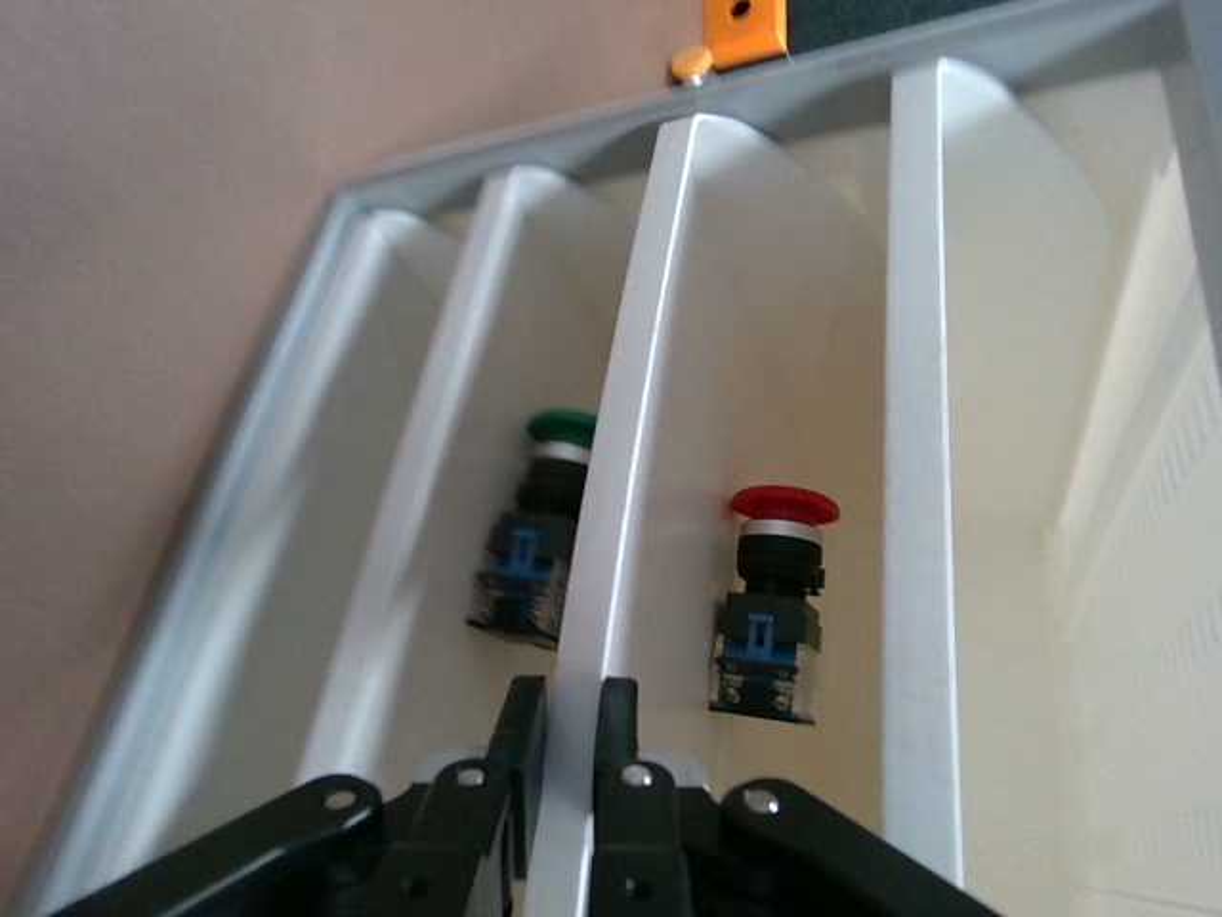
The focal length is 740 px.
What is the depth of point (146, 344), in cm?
22.4
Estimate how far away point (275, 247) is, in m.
0.268
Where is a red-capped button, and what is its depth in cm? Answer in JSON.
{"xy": [770, 501], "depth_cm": 26.5}
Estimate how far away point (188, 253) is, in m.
0.237
